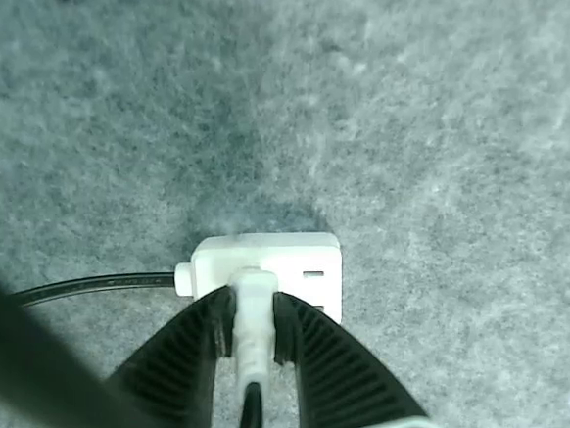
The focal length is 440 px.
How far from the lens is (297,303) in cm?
12.0

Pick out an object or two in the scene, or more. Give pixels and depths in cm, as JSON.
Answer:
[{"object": "white socket", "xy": [289, 261], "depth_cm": 13.2}, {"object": "white plug", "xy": [250, 335], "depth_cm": 11.3}]

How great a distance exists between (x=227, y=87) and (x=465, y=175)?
84 mm

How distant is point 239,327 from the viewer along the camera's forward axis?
115mm

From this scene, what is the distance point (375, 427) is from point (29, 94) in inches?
5.59

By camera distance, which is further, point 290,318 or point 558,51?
point 558,51

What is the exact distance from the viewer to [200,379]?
3.65 inches

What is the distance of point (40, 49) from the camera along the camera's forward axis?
5.58 inches

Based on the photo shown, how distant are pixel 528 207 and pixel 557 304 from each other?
39 mm

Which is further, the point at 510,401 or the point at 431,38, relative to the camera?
the point at 510,401

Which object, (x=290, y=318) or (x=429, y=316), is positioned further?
(x=429, y=316)

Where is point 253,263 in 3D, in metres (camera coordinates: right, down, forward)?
(-0.010, 0.015, 0.134)

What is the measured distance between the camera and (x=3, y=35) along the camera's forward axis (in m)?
0.141

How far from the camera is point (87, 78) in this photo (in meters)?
0.144

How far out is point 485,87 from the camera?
0.142 m

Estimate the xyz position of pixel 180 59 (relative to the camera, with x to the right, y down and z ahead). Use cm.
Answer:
(-3.3, -4.9, 14.2)

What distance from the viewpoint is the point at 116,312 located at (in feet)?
0.537

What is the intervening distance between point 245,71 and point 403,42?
5.1 centimetres
